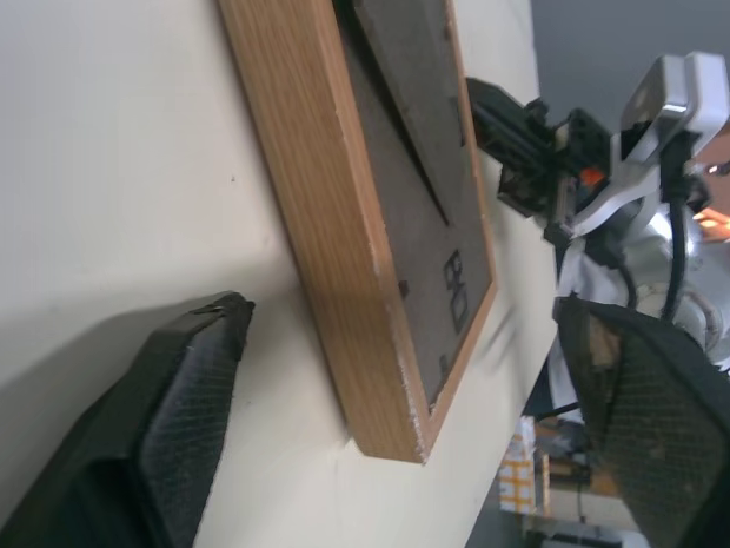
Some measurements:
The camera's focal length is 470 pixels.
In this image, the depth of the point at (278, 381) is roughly 4.5 in.
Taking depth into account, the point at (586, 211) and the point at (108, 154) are 8.8 in apart.
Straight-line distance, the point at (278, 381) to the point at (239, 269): 1.2 in.
